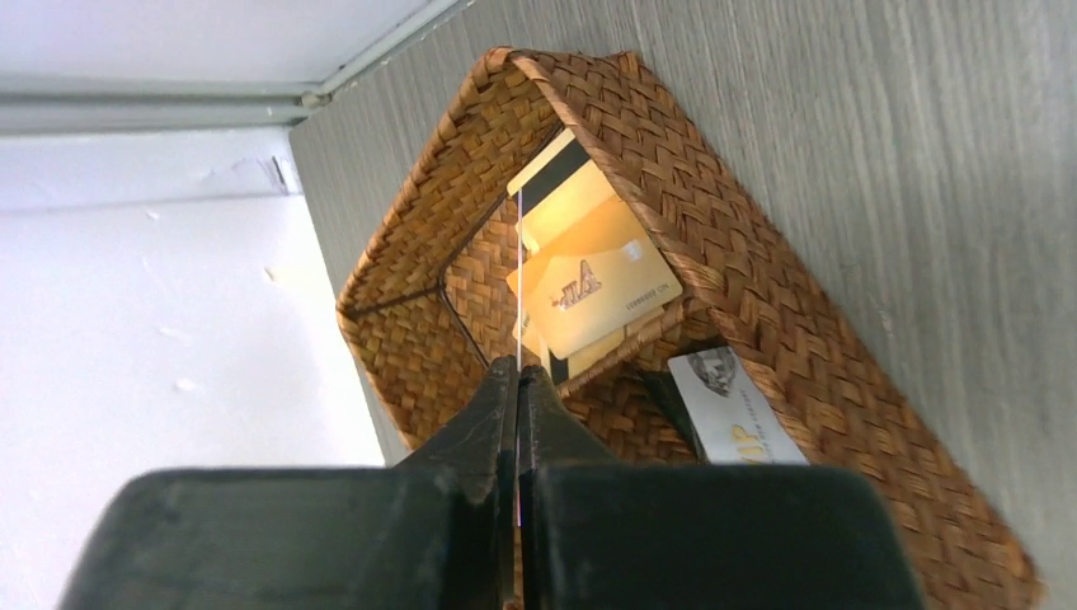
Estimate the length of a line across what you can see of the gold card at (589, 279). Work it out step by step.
Physical span ≈ 5.3 cm
Endpoints: (560, 235), (620, 326)
Apparent span = √((620 - 560)² + (326 - 235)²) = 109 px
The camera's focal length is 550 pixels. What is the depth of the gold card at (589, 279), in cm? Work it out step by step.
Depth = focal length × physical span / apparent span = 550 × 5.3 / 109 = 26.7 cm
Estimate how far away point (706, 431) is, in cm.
24.5
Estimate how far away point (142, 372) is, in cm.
39.1
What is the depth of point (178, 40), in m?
0.32
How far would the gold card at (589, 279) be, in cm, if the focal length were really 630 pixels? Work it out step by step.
Depth = focal length × physical span / apparent span = 630 × 5.3 / 109 = 30.6 cm
